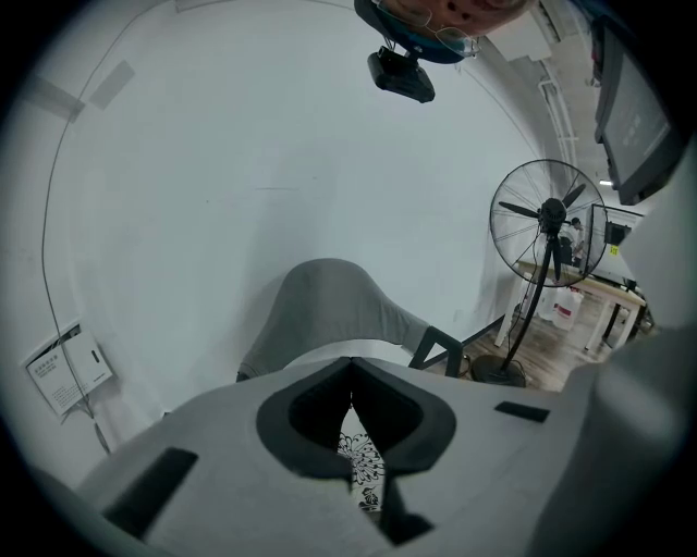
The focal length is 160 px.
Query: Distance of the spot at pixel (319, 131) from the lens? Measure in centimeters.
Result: 42.6cm
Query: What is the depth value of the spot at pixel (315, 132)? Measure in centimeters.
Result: 42.2cm
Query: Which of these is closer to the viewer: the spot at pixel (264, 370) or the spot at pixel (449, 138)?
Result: the spot at pixel (264, 370)
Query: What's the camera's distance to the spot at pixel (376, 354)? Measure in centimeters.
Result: 76.5cm
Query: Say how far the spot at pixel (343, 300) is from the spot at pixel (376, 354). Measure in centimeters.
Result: 43.4cm
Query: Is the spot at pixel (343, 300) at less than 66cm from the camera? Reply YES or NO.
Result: YES
